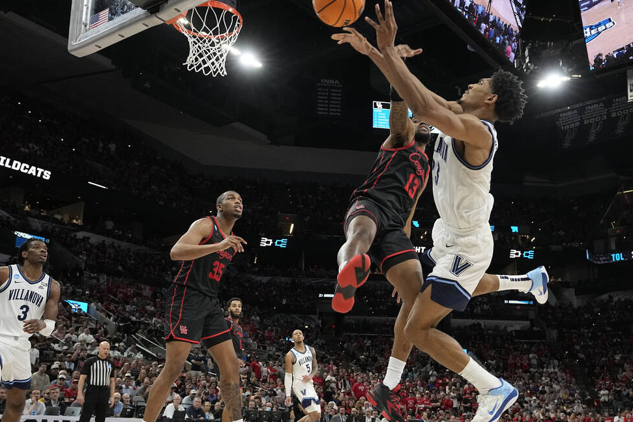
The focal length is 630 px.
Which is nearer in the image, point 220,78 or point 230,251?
point 230,251

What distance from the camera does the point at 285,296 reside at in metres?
31.9

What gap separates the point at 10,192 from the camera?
2722 centimetres

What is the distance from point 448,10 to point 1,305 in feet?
26.7

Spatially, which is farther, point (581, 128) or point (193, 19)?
point (581, 128)

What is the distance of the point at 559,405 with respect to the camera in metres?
25.2

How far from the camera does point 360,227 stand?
4466 millimetres

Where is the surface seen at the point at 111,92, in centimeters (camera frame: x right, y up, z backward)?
(-982, 567, -2992)

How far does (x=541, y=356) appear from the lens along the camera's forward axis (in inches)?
1206

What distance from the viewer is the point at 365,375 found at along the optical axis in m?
21.0

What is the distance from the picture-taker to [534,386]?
87.3 ft

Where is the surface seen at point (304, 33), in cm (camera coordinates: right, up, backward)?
(-43, 617, -2182)

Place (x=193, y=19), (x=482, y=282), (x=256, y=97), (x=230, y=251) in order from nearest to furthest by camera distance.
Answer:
(x=482, y=282), (x=230, y=251), (x=193, y=19), (x=256, y=97)

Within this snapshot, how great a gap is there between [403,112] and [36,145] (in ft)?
79.9

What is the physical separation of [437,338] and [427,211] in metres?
32.1

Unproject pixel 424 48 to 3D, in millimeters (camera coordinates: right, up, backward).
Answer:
(3687, 5577, -21604)

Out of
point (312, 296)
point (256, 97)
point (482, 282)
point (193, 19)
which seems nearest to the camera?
point (482, 282)

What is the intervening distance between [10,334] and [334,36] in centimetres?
451

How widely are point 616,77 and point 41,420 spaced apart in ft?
76.6

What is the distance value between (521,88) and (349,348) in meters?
25.5

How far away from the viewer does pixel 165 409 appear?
1178 cm

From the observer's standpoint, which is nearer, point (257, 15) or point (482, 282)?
point (482, 282)

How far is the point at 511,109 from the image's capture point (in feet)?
14.5
